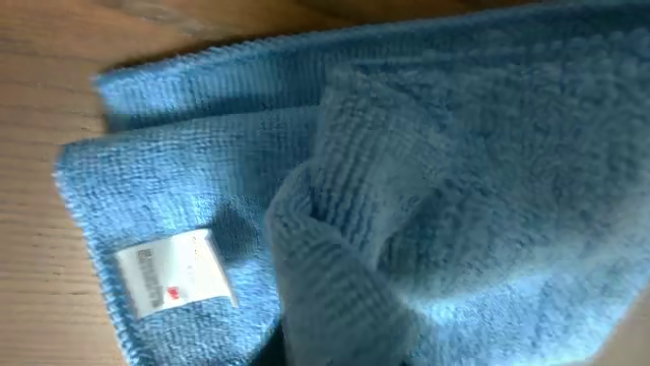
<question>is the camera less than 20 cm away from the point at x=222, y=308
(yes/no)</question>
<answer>yes</answer>
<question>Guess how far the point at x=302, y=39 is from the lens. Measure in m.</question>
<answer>0.090 m</answer>
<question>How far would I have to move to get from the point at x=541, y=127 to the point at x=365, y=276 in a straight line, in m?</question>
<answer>0.074 m</answer>
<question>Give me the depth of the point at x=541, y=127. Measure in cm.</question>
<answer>10.0 cm</answer>
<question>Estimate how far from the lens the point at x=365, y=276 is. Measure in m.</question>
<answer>0.074 m</answer>
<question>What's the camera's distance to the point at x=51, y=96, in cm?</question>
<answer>9.1 cm</answer>
